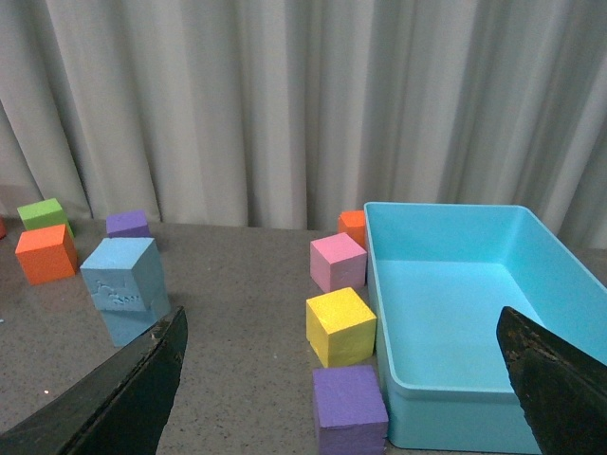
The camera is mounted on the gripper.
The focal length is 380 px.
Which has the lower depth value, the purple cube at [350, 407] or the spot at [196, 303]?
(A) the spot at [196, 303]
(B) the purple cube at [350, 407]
B
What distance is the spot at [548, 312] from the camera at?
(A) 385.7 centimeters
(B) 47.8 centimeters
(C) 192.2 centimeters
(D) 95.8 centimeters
B
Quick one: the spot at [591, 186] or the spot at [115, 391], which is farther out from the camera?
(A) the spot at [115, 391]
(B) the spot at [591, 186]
B
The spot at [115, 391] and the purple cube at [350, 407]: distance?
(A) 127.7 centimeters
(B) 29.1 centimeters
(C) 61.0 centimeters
B
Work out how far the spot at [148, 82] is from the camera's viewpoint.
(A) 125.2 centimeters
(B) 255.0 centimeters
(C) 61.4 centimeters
C
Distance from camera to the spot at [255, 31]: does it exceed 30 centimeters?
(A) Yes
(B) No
A
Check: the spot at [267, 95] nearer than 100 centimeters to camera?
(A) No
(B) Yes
B
